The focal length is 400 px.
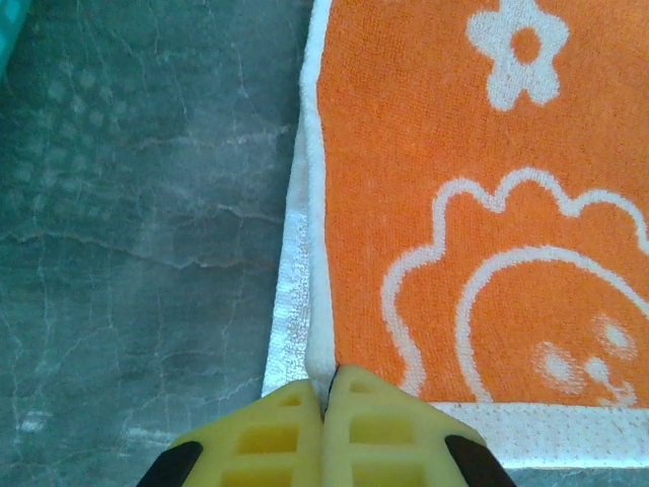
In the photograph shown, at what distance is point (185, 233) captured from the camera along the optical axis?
0.460 feet

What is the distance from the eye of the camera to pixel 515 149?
0.528 feet

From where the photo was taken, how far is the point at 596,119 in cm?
16.9

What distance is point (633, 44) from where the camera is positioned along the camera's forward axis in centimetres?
17.3

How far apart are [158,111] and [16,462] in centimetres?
12.6

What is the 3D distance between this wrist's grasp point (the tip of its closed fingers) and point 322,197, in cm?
6.5

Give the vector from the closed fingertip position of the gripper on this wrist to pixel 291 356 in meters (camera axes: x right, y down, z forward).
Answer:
(-0.012, 0.008, 0.057)

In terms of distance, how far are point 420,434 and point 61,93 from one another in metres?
0.14

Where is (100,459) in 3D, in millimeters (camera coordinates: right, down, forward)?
(-76, 75, 137)

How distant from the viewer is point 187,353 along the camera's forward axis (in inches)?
5.62

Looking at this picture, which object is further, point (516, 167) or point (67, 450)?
point (516, 167)

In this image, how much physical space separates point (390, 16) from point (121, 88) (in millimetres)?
100

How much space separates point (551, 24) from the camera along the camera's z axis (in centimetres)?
16.4

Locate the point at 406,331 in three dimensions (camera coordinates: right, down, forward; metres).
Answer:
(0.031, 0.031, 0.142)

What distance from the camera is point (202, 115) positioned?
5.49 inches

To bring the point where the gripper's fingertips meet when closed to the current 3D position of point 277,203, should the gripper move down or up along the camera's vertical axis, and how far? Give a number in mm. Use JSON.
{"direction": "up", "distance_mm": 50}

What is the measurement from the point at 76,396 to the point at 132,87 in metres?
0.11

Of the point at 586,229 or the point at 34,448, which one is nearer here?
the point at 34,448

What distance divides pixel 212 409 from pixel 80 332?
0.174 ft

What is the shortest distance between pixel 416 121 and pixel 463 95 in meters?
0.02

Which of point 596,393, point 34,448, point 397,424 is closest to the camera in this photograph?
point 397,424

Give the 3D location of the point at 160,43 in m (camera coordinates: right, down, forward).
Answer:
(-0.054, -0.068, 0.134)

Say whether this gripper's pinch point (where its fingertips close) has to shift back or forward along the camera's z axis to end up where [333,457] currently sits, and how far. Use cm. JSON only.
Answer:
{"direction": "back", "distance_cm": 3.5}

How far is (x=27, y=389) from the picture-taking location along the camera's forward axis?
130mm

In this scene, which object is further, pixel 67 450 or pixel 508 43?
pixel 508 43

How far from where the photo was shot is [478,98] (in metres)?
0.16

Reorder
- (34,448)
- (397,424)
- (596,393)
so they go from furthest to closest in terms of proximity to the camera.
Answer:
1. (596,393)
2. (34,448)
3. (397,424)
